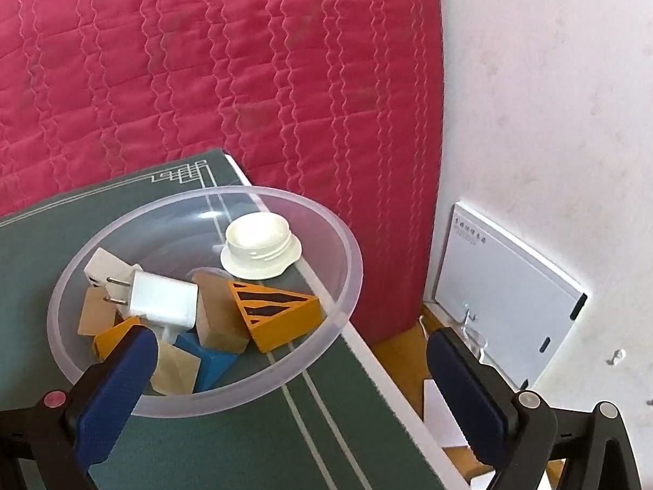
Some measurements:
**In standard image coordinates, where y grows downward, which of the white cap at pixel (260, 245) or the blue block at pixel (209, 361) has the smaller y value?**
The white cap.

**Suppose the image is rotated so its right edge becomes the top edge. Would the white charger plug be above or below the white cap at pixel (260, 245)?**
Below.

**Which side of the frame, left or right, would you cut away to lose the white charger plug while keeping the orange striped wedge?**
Left.

